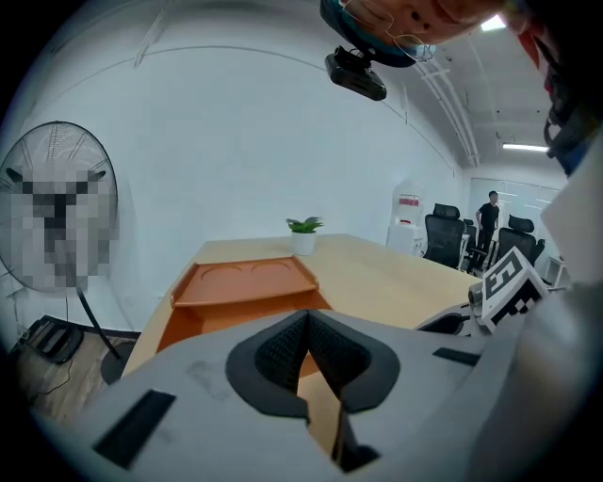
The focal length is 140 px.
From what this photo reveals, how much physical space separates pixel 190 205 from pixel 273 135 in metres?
0.612

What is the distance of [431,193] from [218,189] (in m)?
2.625

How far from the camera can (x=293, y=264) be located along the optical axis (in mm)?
323

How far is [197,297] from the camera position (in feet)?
0.575

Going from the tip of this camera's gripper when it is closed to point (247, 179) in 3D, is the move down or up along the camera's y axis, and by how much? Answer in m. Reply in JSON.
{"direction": "up", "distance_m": 0.393}

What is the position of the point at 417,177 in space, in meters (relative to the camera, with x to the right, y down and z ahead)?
(1.424, -0.795, 1.428)

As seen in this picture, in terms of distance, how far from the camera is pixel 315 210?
0.946 metres

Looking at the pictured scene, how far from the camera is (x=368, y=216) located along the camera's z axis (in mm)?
1178

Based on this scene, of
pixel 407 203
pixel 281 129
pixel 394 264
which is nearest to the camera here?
pixel 394 264

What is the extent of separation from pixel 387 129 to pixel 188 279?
1.758 m

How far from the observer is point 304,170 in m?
0.849

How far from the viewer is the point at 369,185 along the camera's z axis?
3.624 feet

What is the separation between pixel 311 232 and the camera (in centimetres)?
56.7

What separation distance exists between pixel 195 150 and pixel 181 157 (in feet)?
0.278

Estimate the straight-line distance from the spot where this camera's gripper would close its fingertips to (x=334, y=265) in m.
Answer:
0.396

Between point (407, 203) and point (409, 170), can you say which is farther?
point (409, 170)

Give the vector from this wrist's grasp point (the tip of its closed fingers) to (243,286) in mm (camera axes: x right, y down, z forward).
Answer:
(-110, 24, 112)

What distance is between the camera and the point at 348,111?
86.1 centimetres

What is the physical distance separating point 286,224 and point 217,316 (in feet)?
2.396

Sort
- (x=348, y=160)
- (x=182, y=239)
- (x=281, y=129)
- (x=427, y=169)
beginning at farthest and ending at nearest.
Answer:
(x=427, y=169), (x=348, y=160), (x=281, y=129), (x=182, y=239)

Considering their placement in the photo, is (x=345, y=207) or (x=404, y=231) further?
(x=404, y=231)

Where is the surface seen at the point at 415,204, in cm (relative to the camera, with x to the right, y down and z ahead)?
(102.9, -33.4, 111.4)

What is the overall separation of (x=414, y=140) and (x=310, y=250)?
1.956m

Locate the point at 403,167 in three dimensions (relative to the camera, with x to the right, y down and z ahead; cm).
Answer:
(107.2, -79.6, 125.9)

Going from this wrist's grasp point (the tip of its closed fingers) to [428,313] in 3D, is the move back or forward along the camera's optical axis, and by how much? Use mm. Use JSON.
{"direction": "forward", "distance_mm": 124}

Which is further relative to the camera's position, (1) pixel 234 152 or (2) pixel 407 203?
(2) pixel 407 203

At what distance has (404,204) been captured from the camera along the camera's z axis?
1189mm
